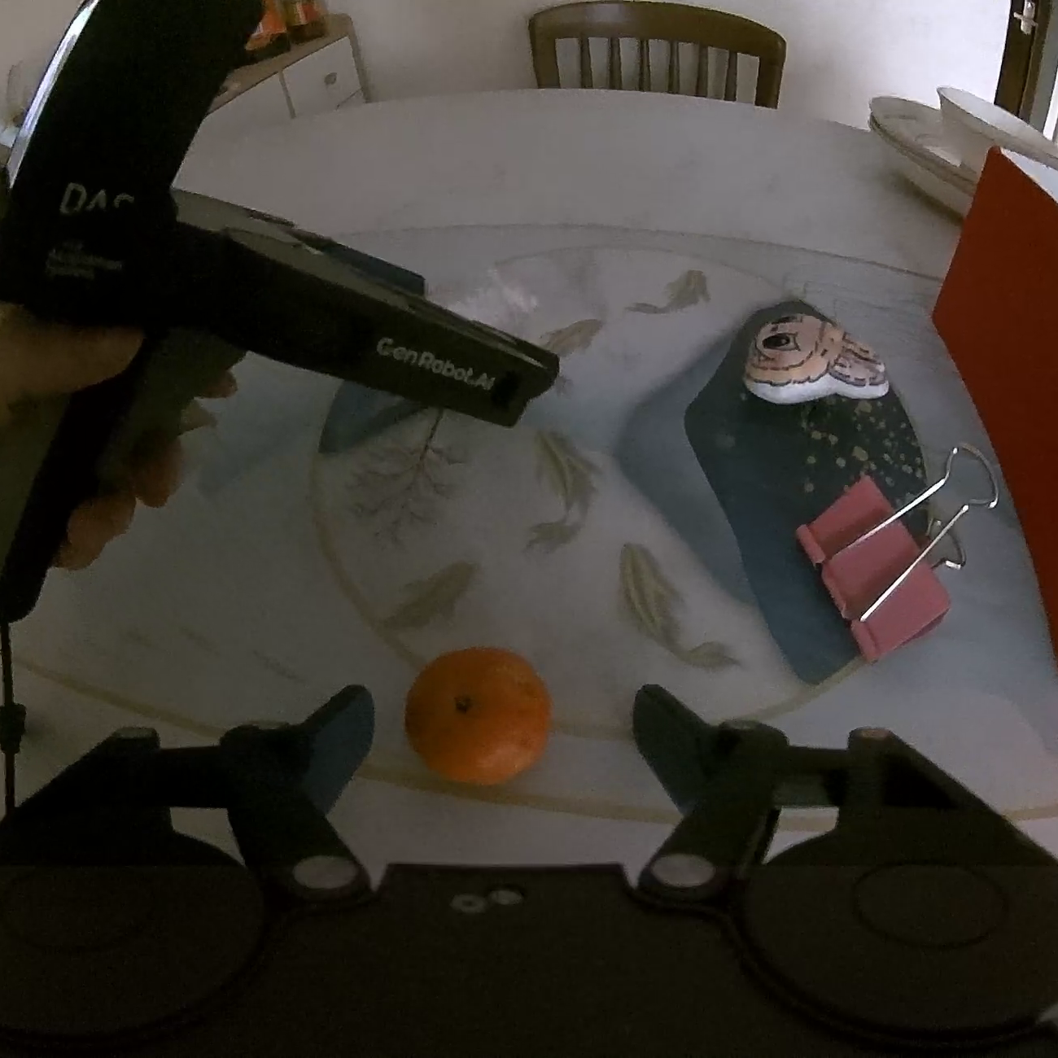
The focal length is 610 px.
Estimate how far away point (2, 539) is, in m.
0.119
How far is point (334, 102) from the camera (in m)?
0.867
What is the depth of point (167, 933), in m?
0.041
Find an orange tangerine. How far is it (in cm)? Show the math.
Location: (477, 714)
Edge pixels: (404, 716), (552, 716)
Apparent span = 552 − 404 = 148 px
True span ≈ 3.7 cm
Depth = focal length × true span ÷ apparent span = 610 × 3.7 ÷ 148 = 15.2 cm
